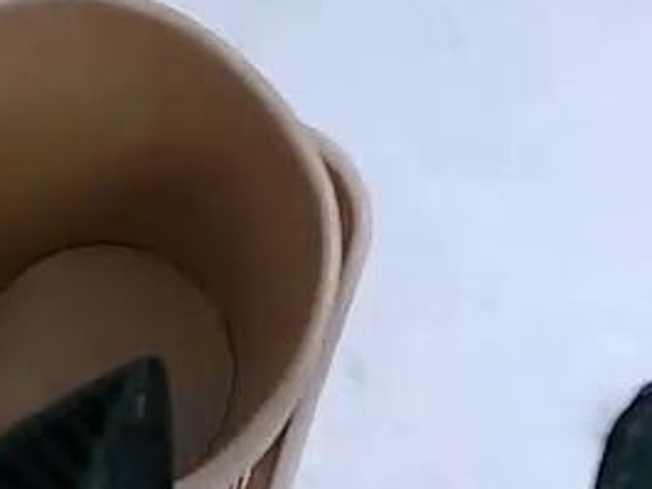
How far from the camera would you say pixel 549,232 is (centimetres)? Round it. Reply in plain English.
Answer: From where the picture was taken, pixel 549,232 is about 34 cm away.
What's the camera depth reading for the top cup near 43,246 (centimetres)? Round it. Reply in plain English.
Answer: The distance between the lens and the top cup near 43,246 is 23 cm.
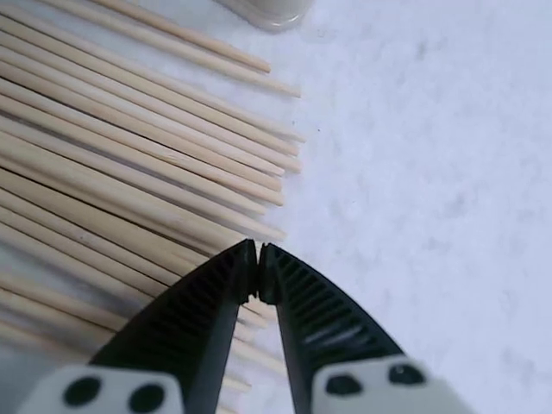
How far from the camera would you say the wooden chopsticks near 130,172 is (centimetres)? Round it. Reply in plain English.
Answer: From where the picture was taken, the wooden chopsticks near 130,172 is about 17 cm away.
What's the camera depth reading for pixel 3,46 (centimetres)? Round it. Reply in plain English.
Answer: The distance between the lens and pixel 3,46 is 17 cm.
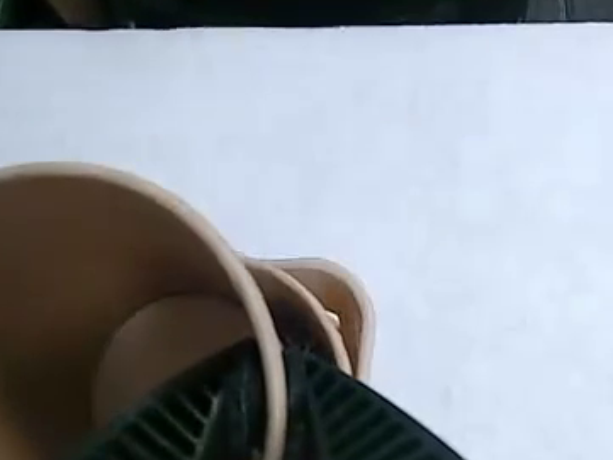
How far from the camera would you say pixel 381,77 is (centimetres)? Round it. Reply in plain English.
Answer: From where the picture was taken, pixel 381,77 is about 38 cm away.
What's the camera depth reading for pixel 337,396 (centimetres)? Round it. Reply in plain English.
Answer: The distance between the lens and pixel 337,396 is 12 cm.
